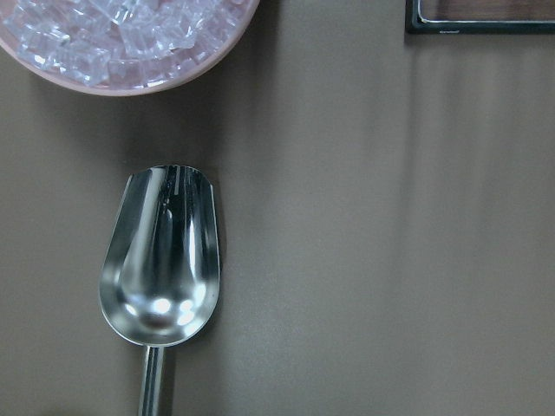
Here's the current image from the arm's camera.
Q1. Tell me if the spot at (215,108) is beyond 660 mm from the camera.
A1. No.

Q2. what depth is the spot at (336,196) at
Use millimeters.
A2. Around 353 mm.

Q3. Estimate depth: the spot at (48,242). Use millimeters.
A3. Around 358 mm.

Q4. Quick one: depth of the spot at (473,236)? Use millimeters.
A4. Around 356 mm.

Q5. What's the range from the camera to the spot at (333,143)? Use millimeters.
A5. Around 347 mm.

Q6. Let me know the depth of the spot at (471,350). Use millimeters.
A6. Around 369 mm.

